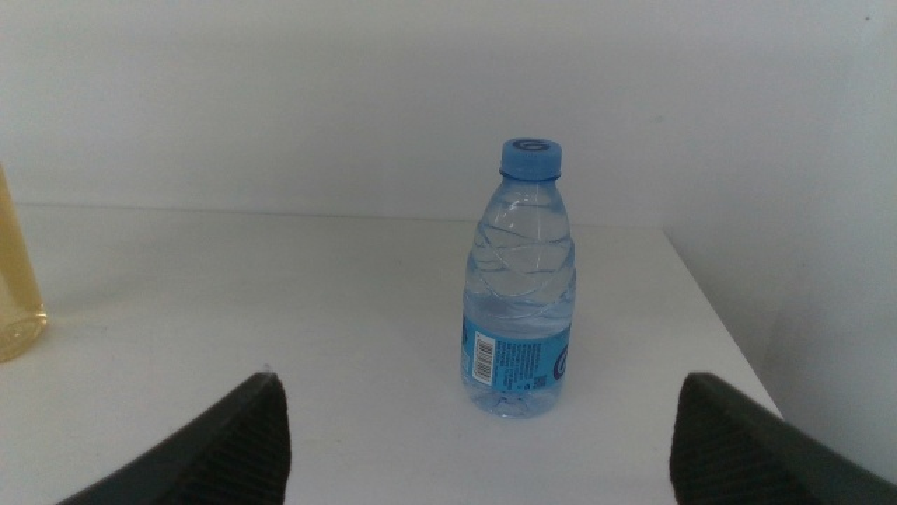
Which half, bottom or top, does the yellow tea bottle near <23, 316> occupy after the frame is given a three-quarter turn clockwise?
bottom

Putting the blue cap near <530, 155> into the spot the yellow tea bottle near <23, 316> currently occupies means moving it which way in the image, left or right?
left

